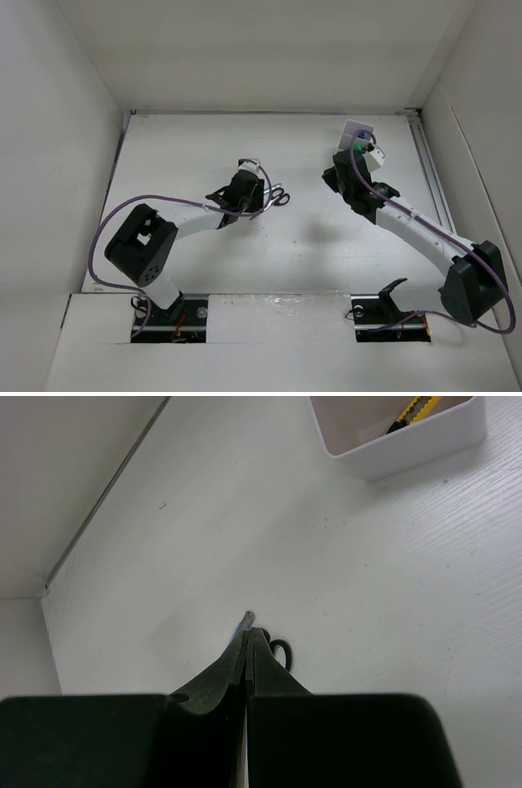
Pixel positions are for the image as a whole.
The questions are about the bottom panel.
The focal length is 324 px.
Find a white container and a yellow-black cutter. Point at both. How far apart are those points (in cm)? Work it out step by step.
White container: pixel (383, 457), depth ≈ 22.9 cm
Yellow-black cutter: pixel (412, 411), depth ≈ 23.7 cm
Offset across the image ≈ 4.6 cm
Depth offset = 23.7 - 22.9 = 0.8 cm
Distance = √(offset across the image² + depth offset²) = √(4.6² + 0.8²) = 4.7 cm
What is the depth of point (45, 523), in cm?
60.2
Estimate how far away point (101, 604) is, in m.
0.584
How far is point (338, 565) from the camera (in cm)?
30.1
